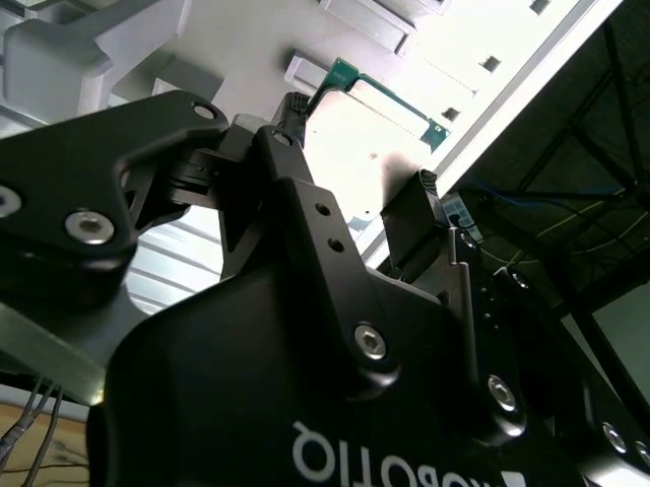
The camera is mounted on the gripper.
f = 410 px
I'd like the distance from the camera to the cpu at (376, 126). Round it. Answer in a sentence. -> That's 14 centimeters.
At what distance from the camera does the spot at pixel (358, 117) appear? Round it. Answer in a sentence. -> It's 14 centimeters away.
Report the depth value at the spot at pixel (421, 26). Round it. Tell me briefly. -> Roughly 24 centimeters.
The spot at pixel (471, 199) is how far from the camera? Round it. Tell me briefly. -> Looks like 128 centimeters.
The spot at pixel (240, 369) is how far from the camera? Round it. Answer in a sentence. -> The depth is 6 centimeters.
